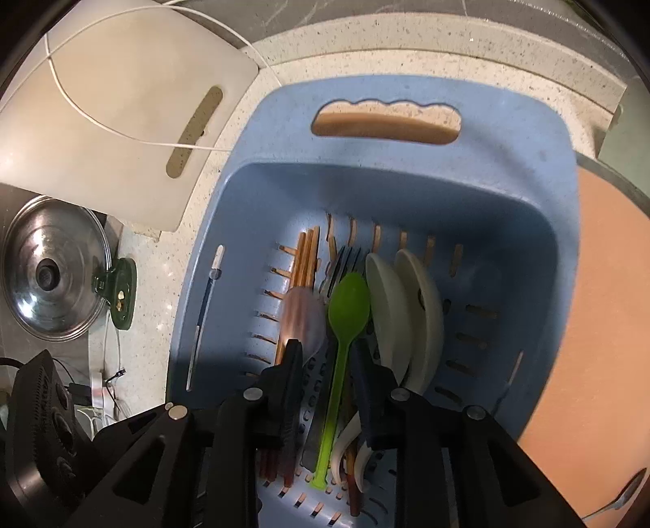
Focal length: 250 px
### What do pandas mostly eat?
Pandas mostly eat bamboo.

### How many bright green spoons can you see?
There is one bright green spoon.

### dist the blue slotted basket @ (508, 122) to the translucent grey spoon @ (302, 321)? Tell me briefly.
Roughly 154 millimeters.

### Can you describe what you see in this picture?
A blue slotted basket holding spoons, chopsticks and other utensils sits on a speckled counter, with a cutting board and a glass lid to the left and black gripper parts at the bottom.

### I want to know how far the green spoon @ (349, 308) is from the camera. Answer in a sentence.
I'd say 146 millimeters.

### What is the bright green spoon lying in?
The blue slotted basket

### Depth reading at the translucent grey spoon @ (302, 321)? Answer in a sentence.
The camera is 153 millimeters from the translucent grey spoon @ (302, 321).

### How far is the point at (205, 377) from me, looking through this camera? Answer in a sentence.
I'd say 155 millimeters.

